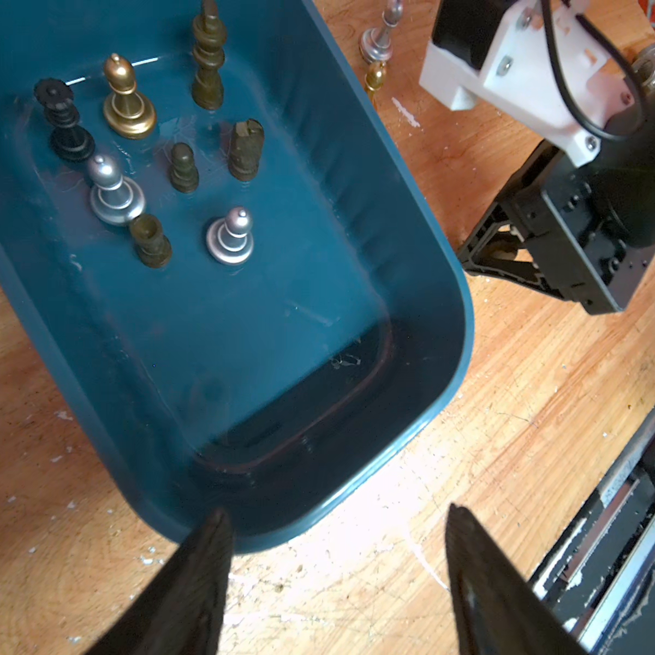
> Should a centred tool travel away from or towards the right side of the frame to grab the brown pawn at pixel <147, 230>?
away from
> If the gold pawn at pixel <129, 112> were nudged away from the picture's centre line, which way would it travel, right or left?
left
> Is the brown pawn at pixel <147, 230> neither left of the centre nor in the exact middle of the photo?
no
